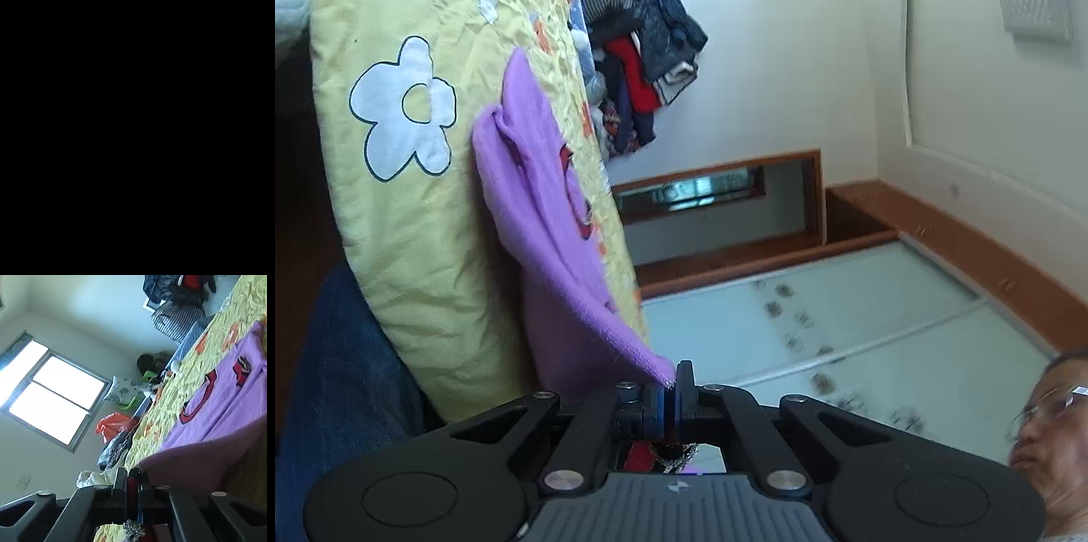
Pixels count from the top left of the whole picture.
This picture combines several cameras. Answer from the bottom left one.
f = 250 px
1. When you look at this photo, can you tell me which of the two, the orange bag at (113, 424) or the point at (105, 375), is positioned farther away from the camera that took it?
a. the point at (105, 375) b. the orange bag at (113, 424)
a
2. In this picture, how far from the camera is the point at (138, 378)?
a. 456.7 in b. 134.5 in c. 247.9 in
b
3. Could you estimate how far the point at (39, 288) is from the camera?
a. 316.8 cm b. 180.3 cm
a
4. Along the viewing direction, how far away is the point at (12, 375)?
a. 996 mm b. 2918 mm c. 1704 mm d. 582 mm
b
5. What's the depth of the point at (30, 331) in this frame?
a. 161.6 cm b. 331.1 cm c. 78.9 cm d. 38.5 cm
b
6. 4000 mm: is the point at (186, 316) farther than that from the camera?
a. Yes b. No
b
